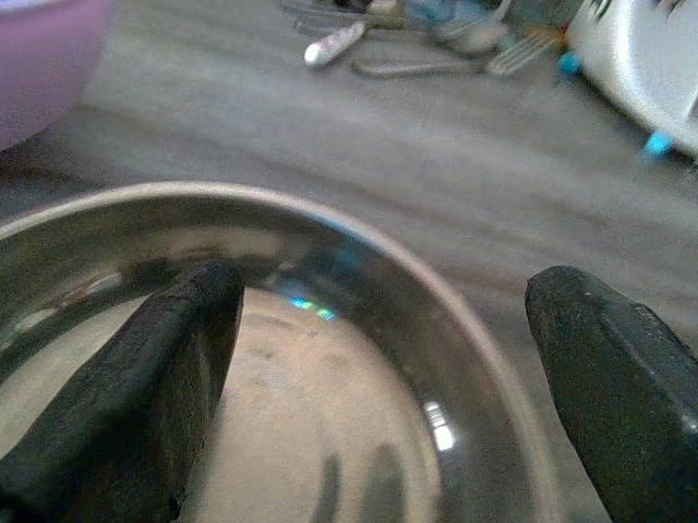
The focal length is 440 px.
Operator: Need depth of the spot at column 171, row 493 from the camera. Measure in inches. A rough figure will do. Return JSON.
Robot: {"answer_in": 3}
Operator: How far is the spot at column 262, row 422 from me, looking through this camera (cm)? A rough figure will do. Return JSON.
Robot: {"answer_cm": 11}
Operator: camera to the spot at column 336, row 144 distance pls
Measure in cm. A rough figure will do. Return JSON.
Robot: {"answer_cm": 21}
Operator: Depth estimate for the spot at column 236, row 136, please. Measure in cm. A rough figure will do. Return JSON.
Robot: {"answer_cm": 19}
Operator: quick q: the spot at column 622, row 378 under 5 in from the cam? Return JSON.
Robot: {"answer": true}
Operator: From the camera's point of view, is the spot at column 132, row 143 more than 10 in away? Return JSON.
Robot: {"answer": false}
